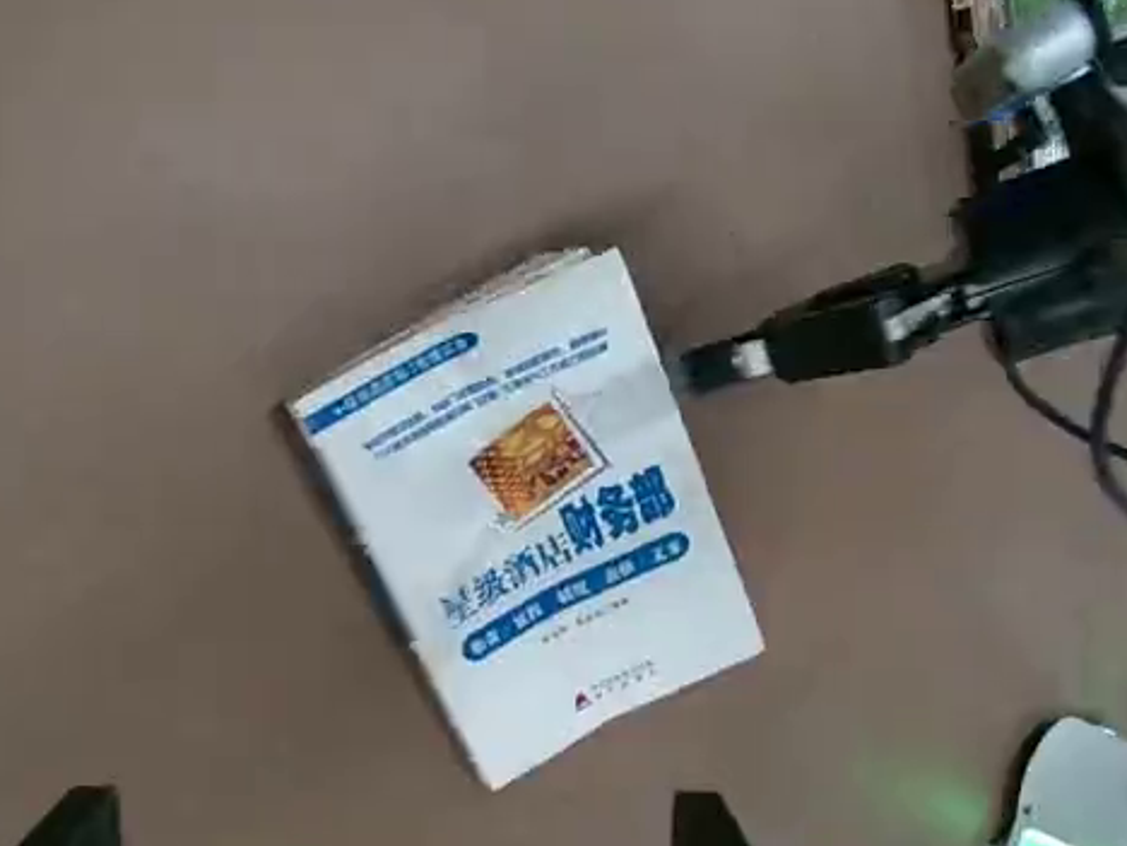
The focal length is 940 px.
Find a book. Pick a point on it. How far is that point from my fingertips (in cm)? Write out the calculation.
Where the fingertips would meet: pixel (402, 803), depth ≈ 15.6 cm
Book: pixel (504, 451), depth ≈ 45.6 cm
Ahead = object depth - fingertip depth = 45.6 - 15.6 = 30.0 cm
Right of the fingertips ≈ 3.4 cm
Down from the fingertips ≈ -7.4 cm
Distance = √(ahead² + right² + down²) = √(30.0² + 3.4² + (-7.4)²) = 31.1 cm
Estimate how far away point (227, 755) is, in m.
0.435
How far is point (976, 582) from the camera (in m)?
0.754
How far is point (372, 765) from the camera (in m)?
0.477
